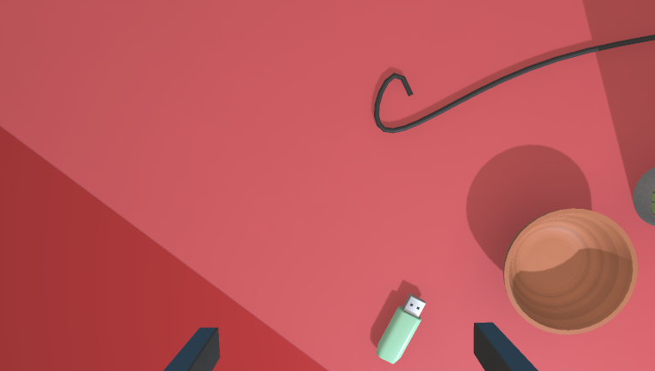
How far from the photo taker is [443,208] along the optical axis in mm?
245

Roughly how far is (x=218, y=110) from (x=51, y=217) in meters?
1.124

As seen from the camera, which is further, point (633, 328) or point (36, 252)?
point (36, 252)

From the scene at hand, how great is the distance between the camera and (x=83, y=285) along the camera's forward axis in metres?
1.088

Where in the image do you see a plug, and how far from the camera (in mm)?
(401, 330), 248 mm

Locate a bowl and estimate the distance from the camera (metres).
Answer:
(570, 271), 0.241 metres

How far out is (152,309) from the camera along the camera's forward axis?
1.085 metres

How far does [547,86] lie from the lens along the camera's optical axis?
23.0 centimetres

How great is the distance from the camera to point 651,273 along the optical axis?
0.795ft

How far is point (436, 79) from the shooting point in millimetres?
234

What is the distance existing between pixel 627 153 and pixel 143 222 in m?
0.346

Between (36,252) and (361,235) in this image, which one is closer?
(361,235)

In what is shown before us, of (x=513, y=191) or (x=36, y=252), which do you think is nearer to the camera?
(x=513, y=191)

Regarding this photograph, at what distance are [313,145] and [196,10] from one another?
12.2 centimetres

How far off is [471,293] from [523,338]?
0.168 feet

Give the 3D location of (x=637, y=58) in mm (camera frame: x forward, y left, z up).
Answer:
(225, -207, 85)

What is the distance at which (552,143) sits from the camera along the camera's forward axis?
0.235m

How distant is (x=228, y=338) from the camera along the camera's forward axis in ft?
3.552

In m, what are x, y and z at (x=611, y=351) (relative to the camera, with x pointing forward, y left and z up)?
(0.251, -0.207, -0.121)
